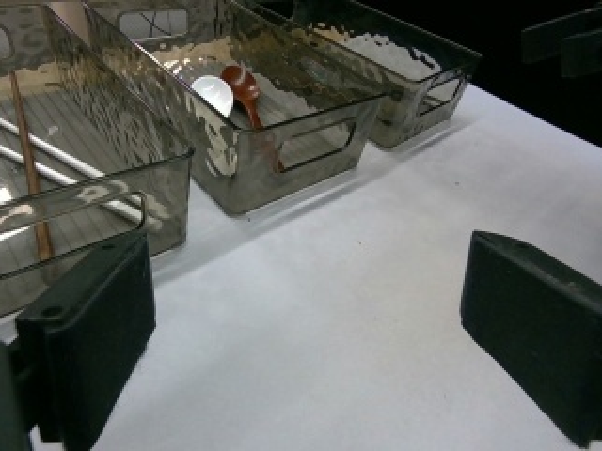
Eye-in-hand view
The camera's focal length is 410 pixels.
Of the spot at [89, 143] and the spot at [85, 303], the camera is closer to the spot at [85, 303].
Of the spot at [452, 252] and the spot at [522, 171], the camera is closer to the spot at [452, 252].
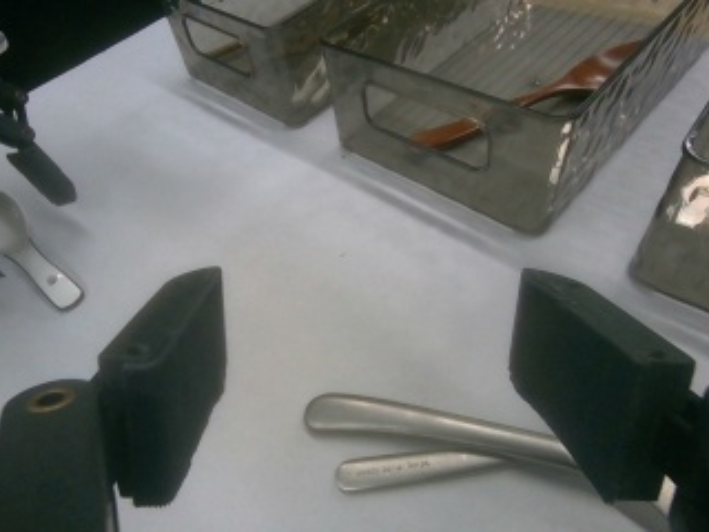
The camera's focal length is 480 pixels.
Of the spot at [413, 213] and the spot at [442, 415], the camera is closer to the spot at [442, 415].
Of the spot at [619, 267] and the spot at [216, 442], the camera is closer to the spot at [216, 442].
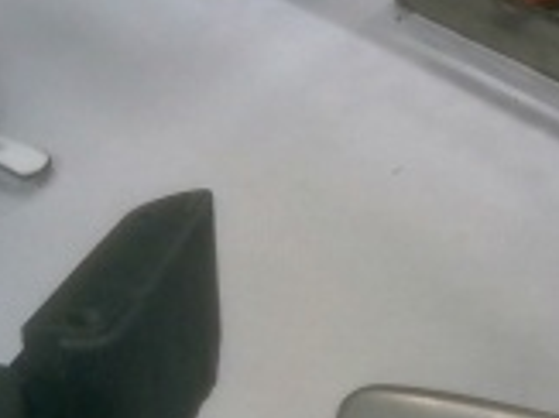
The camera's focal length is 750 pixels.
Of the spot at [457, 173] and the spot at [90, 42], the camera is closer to the spot at [457, 173].
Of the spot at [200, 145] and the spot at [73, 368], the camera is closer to the spot at [73, 368].
